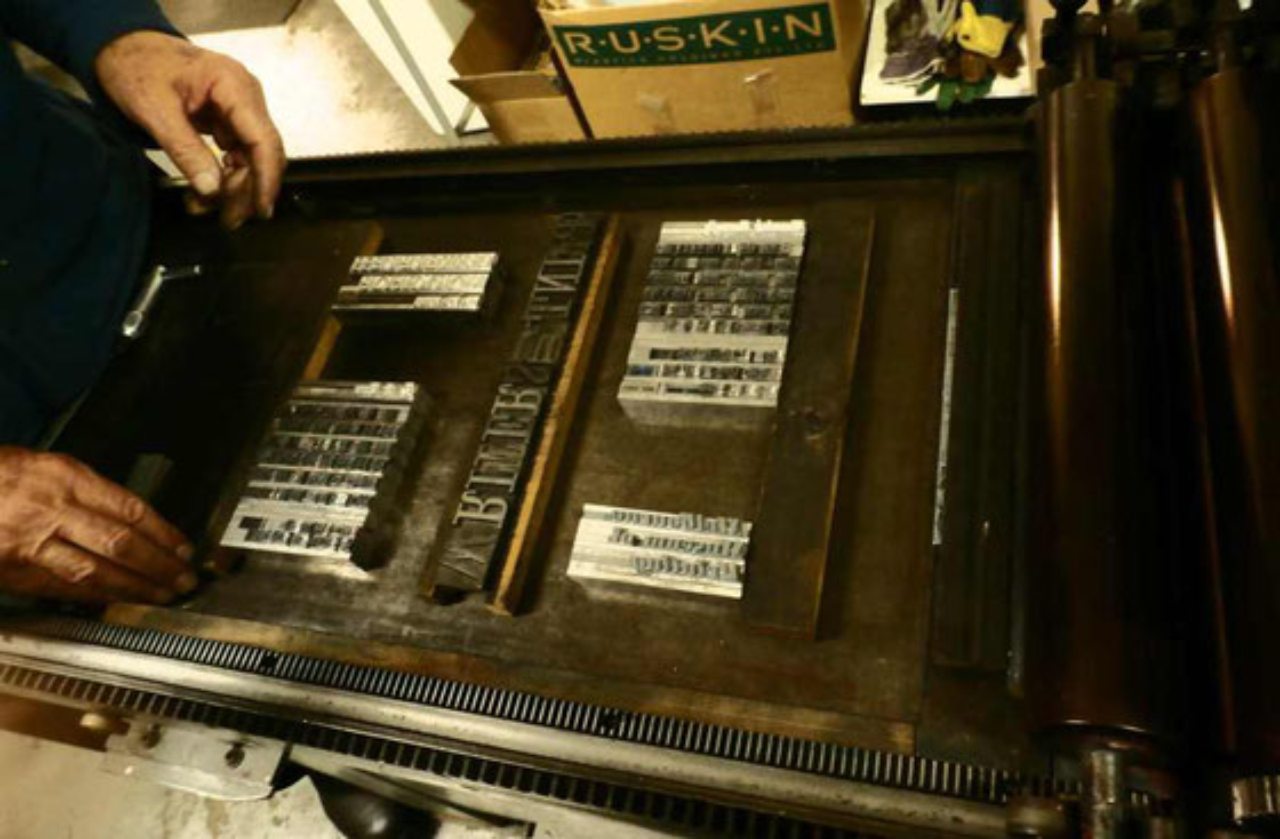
distance between the point at (961, 686) and the metal type block at (330, 472): 54 cm
range to the wooden block at (808, 435): 80 cm
depth to the metal type block at (330, 472): 89 cm
range to the point at (353, 408): 93 cm
Distance (the point at (341, 501), the wooden block at (808, 435)): 39 cm
real distance the point at (353, 408) to the point at (1217, 165): 70 cm
